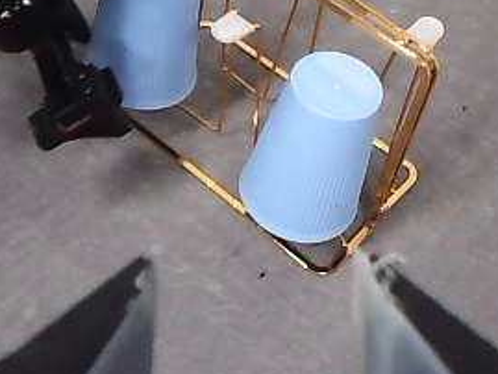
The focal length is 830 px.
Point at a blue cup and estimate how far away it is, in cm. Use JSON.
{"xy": [304, 169], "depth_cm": 49.3}
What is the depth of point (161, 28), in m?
0.532
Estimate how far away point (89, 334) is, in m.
0.099
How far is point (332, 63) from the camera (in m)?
0.493
